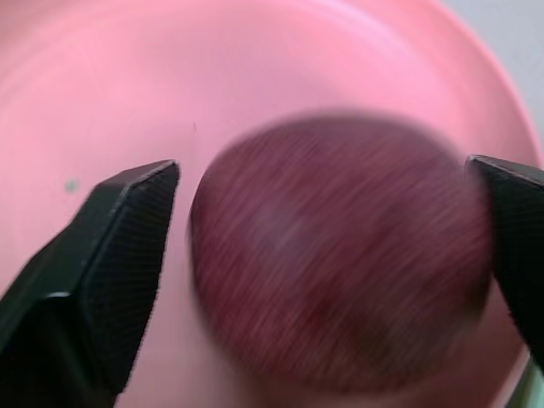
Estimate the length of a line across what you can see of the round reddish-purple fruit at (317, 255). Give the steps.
Physical size: about 5.9 cm
Opposite edges: (191, 255), (491, 255)
Size in the image = 491 - 191 = 300 px
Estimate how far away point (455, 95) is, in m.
0.14
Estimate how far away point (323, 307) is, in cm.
7.0
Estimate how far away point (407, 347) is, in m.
0.07
